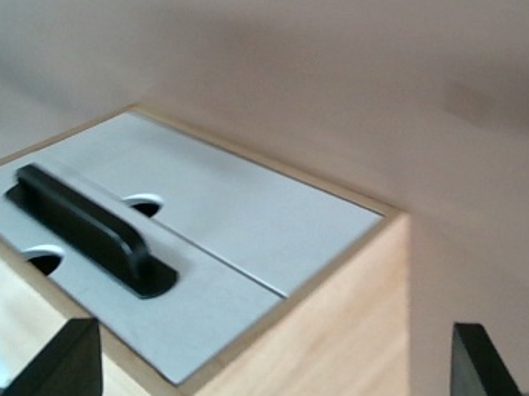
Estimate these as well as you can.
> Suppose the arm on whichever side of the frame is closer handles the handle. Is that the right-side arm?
no
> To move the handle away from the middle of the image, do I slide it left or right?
left
